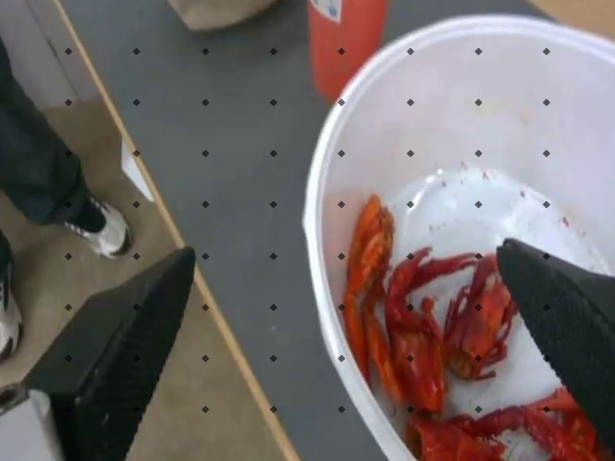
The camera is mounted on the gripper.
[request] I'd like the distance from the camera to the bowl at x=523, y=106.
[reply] 25 centimeters
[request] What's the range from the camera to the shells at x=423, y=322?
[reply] 22 centimeters
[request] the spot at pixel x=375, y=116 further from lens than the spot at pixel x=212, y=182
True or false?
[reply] False
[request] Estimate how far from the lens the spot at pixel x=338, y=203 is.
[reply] 22 centimeters
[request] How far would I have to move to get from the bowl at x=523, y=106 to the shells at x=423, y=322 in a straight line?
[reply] 13 centimeters
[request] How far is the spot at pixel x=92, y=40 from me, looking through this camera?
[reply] 38 centimeters
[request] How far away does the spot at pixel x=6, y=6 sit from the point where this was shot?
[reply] 120 centimeters
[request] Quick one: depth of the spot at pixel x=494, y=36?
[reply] 23 centimeters
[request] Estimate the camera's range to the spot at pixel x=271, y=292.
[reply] 27 centimeters
